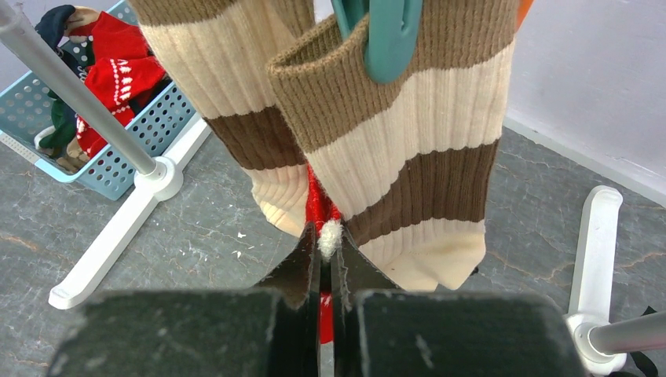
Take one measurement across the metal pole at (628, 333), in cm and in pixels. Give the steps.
Real size ~ 2.5 cm
Edges: (627, 320), (630, 351)
Size in pixels = sqrt((630 - 627)**2 + (351 - 320)**2) = 31 px
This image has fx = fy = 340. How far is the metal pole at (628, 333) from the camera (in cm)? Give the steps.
Depth = focal length * real size / size in pixels = 340 * 2.5 / 31 = 27.4 cm
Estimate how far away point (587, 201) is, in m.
0.416
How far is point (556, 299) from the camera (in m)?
0.377
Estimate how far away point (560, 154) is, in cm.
45.9
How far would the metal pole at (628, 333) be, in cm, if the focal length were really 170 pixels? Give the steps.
Depth = focal length * real size / size in pixels = 170 * 2.5 / 31 = 13.7 cm
